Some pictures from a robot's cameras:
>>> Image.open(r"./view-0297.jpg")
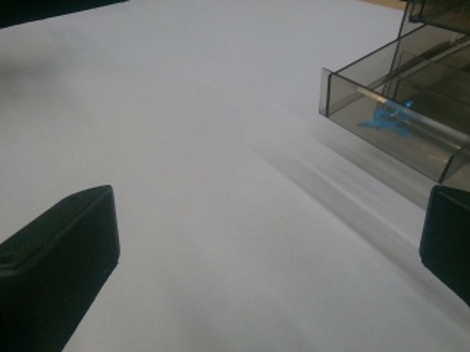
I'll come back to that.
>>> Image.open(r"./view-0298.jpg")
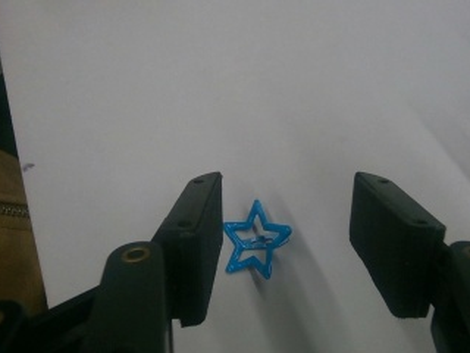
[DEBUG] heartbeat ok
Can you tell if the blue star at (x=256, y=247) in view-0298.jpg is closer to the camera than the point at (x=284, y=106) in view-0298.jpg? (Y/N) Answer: Y.
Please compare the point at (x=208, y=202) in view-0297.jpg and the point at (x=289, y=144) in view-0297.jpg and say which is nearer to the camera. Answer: The point at (x=208, y=202) in view-0297.jpg is closer.
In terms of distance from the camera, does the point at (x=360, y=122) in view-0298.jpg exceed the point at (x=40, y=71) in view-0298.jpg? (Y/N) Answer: N.
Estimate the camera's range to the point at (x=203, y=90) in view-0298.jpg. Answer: I'd estimate 16.8cm.
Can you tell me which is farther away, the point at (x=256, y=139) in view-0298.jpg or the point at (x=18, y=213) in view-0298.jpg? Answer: The point at (x=18, y=213) in view-0298.jpg sits farther back.
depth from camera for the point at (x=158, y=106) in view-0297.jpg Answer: The camera is 28.1cm from the point at (x=158, y=106) in view-0297.jpg.
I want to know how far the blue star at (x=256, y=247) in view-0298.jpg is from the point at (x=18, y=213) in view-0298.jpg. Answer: 14.2cm
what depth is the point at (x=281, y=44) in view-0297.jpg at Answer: Roughly 35.7cm.
